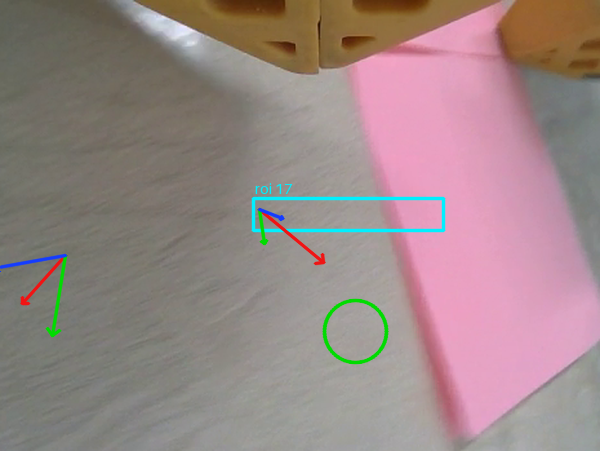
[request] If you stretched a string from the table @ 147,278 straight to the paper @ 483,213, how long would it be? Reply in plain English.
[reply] As the crow flies, the table @ 147,278 to the paper @ 483,213 is 4.2 inches.
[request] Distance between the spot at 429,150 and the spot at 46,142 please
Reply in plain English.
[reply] Taking depth into account, the spot at 429,150 and the spot at 46,142 are 3.8 inches apart.
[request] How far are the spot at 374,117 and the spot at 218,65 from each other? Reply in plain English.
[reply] Between the spot at 374,117 and the spot at 218,65, the distance is 1.8 inches.
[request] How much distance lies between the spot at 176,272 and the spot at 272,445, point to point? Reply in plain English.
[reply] distance from the spot at 176,272 to the spot at 272,445 is roughly 1.4 inches
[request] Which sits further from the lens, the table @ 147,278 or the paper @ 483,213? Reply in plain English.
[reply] Of the paper @ 483,213 and the table @ 147,278, the one sitting further away is the paper.
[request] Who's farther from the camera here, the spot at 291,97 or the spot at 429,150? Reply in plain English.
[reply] Out of the spot at 291,97 and the spot at 429,150, the one further from the camera is the spot at 429,150.
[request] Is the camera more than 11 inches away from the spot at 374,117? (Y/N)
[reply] N
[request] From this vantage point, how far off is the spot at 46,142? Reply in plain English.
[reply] Along the camera's viewing axis, the spot at 46,142 is 3.0 inches out.
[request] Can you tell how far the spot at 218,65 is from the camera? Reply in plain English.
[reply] Measured from the camera, the spot at 218,65 is 4.0 inches away.
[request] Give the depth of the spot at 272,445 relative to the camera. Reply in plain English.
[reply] Along the camera's viewing axis, the spot at 272,445 is 3.5 inches out.
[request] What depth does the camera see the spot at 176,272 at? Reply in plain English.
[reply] Judging by eye, the spot at 176,272 is 3.4 inches from the camera.
